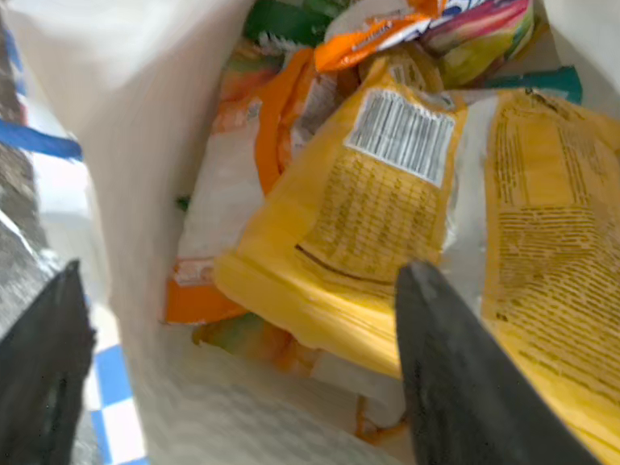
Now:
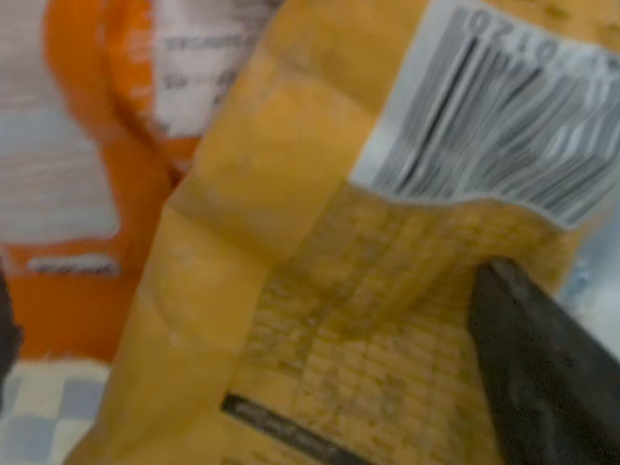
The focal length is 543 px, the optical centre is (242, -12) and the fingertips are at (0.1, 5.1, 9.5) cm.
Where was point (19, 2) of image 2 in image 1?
[243, 143]
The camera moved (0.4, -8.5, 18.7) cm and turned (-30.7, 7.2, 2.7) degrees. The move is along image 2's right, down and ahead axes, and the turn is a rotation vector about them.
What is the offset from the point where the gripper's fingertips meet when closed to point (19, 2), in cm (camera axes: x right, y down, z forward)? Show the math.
Same point in image 1: (243, 143)
Lens distortion: small, but non-square pixels can throw off triangulation
Estimated depth: about 10.4 cm
Right of the camera = (x - centre x) * depth / focal length = (19 - 242) * 10.4 / 543 = -4.3 cm
Down from the camera = (y - centre y) * depth / focal length = (2 - (-12)) * 10.4 / 543 = 0.3 cm
Offset = (right, down, depth) - fingertips = (-4.3, 0.3, 10.4) - (0.1, 5.1, 9.5) = (-4.4, -4.8, 0.9) cm
If I closed now, would that point be between the fingertips? no
